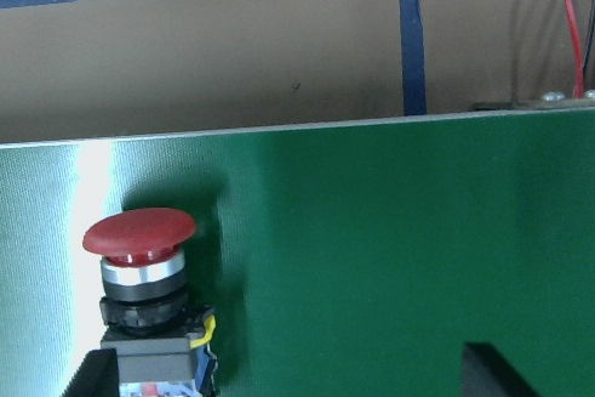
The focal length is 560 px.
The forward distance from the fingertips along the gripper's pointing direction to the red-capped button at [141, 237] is 1.4 in.
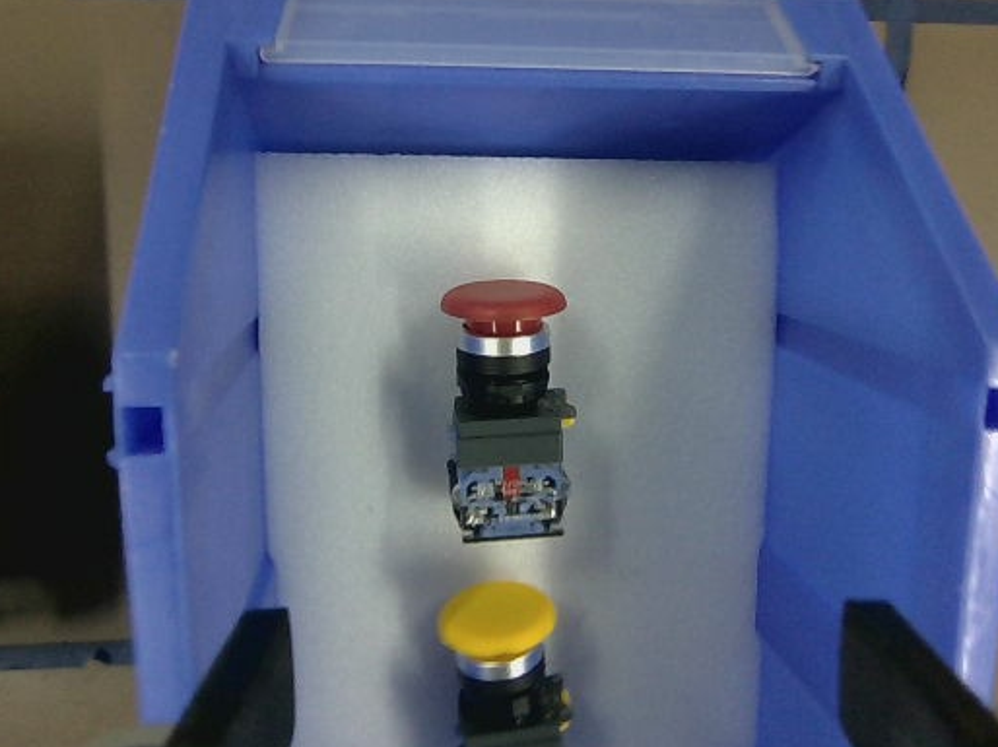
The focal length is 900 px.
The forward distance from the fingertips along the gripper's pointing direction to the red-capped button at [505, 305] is 4.4 in.
